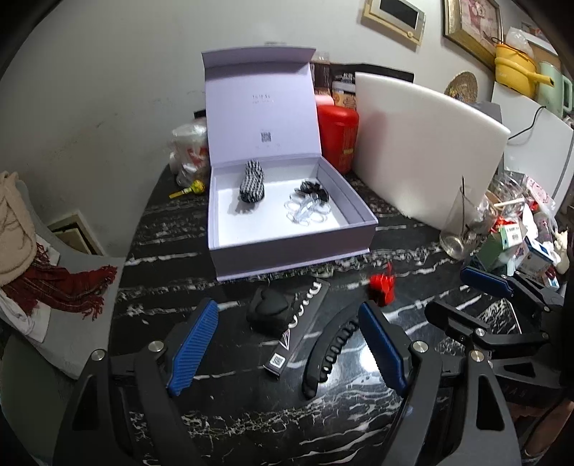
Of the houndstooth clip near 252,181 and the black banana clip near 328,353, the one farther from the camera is the houndstooth clip.
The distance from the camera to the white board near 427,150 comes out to 29.8 cm.
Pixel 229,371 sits 19.7 cm from the camera.
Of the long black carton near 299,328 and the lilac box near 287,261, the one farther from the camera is the lilac box.
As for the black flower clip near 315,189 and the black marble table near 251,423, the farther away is the black flower clip.
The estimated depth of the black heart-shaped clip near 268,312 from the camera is 21.5 cm.
